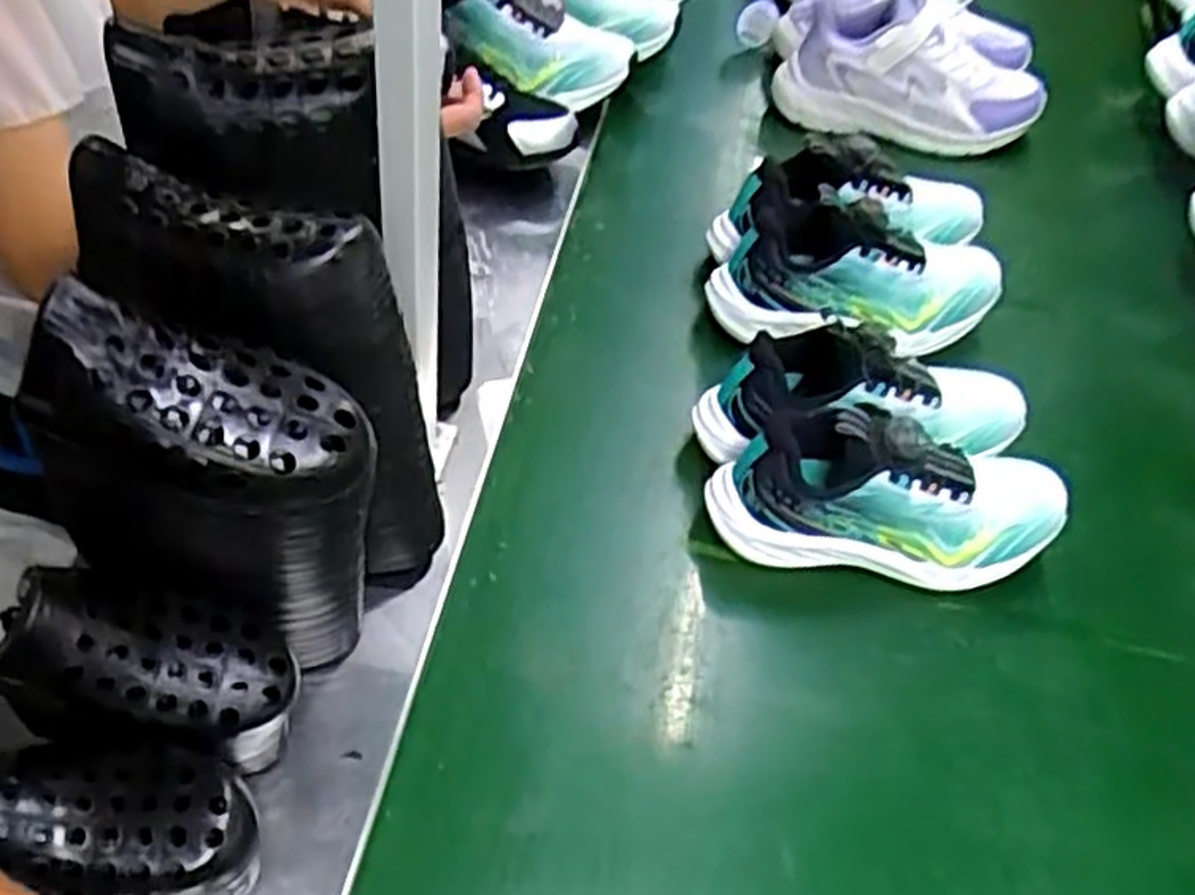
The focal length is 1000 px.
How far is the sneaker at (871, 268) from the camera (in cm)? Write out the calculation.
Edge pixels: (712, 270), (1002, 292)
Actual size across the view: about 22.8 cm
Size in pixels = sqrt((1002 - 712)^2 + (292 - 270)^2) = 291 px
Depth = focal length * actual size / size in pixels = 1000 * 22.8 / 291 = 78.4 cm
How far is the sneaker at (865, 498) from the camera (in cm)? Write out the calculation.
Edge pixels: (712, 473), (1065, 526)
Actual size across the view: about 23.6 cm
Size in pixels = sqrt((1065 - 712)^2 + (526 - 473)^2) = 357 px
Depth = focal length * actual size / size in pixels = 1000 * 23.6 / 357 = 66.1 cm
